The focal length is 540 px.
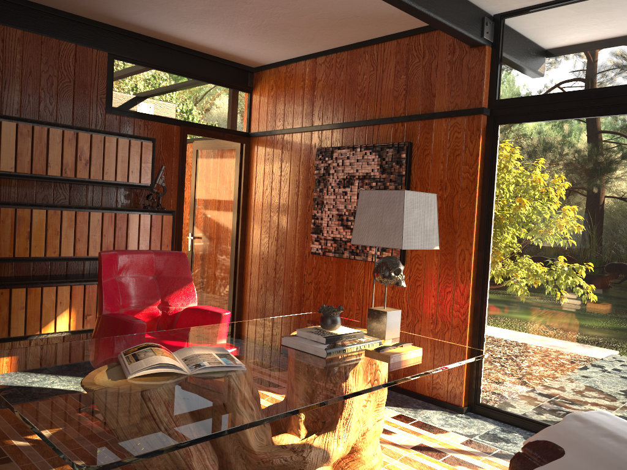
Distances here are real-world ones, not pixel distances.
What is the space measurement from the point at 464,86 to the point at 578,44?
70 cm

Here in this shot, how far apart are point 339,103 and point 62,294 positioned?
2492 millimetres

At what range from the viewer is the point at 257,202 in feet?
16.5

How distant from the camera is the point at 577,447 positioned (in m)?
1.85

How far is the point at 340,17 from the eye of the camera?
3682mm

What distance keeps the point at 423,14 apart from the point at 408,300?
187 centimetres

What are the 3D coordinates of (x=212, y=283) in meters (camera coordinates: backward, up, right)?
(-5.35, -0.48, -0.99)

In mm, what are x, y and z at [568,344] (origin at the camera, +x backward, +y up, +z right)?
(-3141, -632, 1475)

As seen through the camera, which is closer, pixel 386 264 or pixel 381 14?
pixel 386 264

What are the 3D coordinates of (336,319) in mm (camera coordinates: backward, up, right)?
(-2466, -382, 104)

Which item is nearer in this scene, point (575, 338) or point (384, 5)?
point (575, 338)

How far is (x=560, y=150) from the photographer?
3.19 meters

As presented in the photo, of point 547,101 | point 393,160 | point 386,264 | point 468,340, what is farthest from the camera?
point 393,160

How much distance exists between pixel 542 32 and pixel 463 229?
4.21ft

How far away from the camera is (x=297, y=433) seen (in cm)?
245

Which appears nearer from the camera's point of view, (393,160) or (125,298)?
(125,298)

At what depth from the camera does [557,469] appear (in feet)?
5.91

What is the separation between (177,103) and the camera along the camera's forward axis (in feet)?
15.1

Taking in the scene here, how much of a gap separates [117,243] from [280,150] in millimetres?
1650

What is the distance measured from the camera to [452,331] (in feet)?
11.8

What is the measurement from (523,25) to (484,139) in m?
0.73

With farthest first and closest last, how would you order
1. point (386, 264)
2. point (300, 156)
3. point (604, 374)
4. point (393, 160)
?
point (300, 156) → point (393, 160) → point (604, 374) → point (386, 264)

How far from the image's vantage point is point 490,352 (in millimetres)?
3477
